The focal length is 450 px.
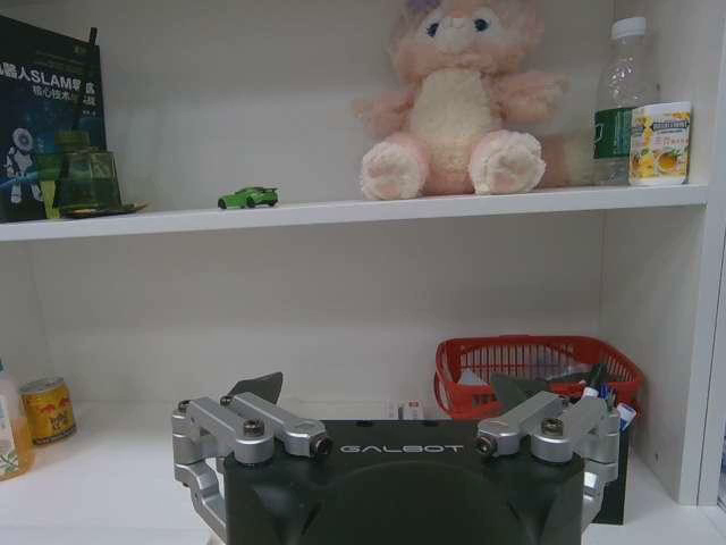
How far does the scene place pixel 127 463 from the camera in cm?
63.1

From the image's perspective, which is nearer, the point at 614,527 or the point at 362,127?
the point at 614,527

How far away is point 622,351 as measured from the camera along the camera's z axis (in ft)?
2.018

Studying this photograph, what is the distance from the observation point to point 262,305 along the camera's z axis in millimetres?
751

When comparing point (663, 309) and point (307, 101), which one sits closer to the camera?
point (663, 309)

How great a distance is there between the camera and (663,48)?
1.590 ft

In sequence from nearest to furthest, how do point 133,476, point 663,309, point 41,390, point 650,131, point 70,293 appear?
point 650,131 → point 663,309 → point 133,476 → point 41,390 → point 70,293

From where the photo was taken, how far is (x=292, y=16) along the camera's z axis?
650mm

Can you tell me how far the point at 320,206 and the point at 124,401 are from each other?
2.022ft

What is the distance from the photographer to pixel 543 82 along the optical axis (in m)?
0.509

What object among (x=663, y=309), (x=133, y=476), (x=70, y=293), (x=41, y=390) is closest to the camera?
(x=663, y=309)

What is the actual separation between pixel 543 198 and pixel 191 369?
0.650m

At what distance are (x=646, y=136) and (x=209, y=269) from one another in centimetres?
63.7

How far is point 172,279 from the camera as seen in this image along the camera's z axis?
0.762m

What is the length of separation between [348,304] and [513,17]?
0.460 meters

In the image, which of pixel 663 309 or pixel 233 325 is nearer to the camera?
pixel 663 309

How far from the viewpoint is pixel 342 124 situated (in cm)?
67.4

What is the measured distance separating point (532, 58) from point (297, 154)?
0.367 metres

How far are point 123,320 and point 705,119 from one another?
2.860ft

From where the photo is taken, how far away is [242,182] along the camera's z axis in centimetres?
71.3

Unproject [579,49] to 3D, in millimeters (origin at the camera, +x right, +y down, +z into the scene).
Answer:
(299, -317, 614)

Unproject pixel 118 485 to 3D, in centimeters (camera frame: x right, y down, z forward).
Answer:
(-32.6, 27.6, 58.7)

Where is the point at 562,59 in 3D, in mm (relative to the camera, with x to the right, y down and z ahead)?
(277, -305, 619)
